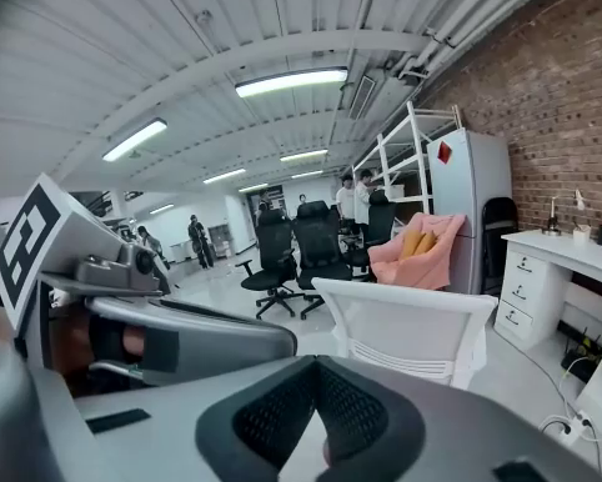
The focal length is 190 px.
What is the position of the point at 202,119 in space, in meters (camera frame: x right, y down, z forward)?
(-1.611, -2.008, 2.721)

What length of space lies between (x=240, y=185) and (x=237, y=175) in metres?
0.30

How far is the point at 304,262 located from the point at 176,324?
6.553 ft

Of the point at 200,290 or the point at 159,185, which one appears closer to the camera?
the point at 200,290

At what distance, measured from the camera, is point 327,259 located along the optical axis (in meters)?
2.03

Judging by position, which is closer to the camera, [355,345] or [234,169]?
[355,345]

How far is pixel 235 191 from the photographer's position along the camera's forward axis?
17.804 feet

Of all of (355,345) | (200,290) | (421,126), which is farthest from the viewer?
(200,290)

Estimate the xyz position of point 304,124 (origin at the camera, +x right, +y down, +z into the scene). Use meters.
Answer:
(0.031, -2.477, 3.751)

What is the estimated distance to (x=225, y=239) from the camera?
549.9 cm

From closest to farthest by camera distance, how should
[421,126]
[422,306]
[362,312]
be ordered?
[422,306] < [362,312] < [421,126]

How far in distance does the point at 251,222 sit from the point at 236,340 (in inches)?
223.66

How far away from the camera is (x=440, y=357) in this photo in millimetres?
405

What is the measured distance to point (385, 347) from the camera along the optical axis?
50.0 centimetres

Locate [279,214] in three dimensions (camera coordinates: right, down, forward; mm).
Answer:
(-253, -312, 2198)

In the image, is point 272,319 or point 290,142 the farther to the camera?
point 290,142

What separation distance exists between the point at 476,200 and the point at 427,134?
4.986ft

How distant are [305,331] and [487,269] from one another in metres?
1.66

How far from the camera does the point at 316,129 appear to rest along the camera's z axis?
13.399 ft

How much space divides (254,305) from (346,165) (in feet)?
15.10

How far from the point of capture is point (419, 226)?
1.67 meters

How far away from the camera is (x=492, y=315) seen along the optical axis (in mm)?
1057

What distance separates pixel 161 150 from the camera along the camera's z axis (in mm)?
3150
